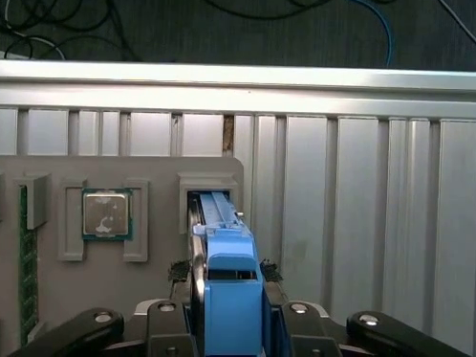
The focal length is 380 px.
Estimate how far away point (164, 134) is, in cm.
29.0
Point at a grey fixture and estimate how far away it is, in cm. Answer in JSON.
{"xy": [75, 176], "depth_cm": 27.9}
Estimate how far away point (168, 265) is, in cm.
28.2
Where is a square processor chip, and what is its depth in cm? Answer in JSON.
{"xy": [105, 214], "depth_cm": 27.0}
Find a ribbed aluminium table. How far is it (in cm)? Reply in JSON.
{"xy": [362, 184], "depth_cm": 29.0}
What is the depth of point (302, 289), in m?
0.29
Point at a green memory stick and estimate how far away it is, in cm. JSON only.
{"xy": [28, 266], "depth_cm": 26.7}
